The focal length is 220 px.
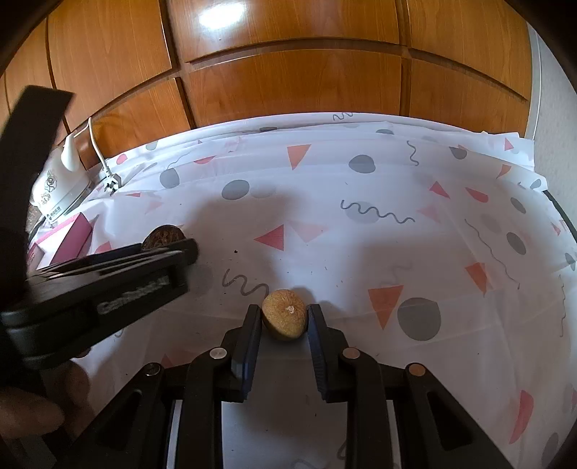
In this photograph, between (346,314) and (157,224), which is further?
(157,224)

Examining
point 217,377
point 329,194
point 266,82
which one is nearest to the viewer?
point 217,377

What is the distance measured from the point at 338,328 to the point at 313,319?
2.2 cm

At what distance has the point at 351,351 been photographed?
78 millimetres

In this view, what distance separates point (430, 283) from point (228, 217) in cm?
17.1

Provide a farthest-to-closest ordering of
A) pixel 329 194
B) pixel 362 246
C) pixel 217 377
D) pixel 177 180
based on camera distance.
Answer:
pixel 177 180 → pixel 329 194 → pixel 362 246 → pixel 217 377

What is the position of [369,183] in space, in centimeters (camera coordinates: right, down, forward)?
(8.5, -6.8, 20.2)

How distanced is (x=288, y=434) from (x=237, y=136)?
14.64 inches

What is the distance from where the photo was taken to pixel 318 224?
176 millimetres

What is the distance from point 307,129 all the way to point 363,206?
0.18 m

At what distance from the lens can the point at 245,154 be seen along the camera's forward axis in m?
0.23

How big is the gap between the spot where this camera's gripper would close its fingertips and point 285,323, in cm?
2.3

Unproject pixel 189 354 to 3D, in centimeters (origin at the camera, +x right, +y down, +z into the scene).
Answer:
(-5.5, 6.0, 11.3)

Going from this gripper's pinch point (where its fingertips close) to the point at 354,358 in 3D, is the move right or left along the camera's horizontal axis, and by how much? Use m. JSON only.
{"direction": "right", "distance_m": 0.026}

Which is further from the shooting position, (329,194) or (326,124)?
(326,124)

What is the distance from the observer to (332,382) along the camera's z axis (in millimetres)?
66

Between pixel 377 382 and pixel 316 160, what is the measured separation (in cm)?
21.4

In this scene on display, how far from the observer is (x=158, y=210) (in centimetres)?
21.8

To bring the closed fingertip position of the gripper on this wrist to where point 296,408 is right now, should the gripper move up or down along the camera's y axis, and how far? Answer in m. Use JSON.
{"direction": "down", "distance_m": 0.040}

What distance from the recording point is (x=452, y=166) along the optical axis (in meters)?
0.19

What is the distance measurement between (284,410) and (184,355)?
0.07 metres

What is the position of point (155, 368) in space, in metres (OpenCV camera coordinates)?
(-0.047, 0.044, 0.064)

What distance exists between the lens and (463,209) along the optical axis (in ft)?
0.54

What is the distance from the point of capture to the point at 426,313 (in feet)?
0.36

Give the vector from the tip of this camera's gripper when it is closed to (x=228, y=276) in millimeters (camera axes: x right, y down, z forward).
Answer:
(-39, -19, 22)

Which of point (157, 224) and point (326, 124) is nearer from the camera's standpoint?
point (157, 224)

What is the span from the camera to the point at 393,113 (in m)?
0.29
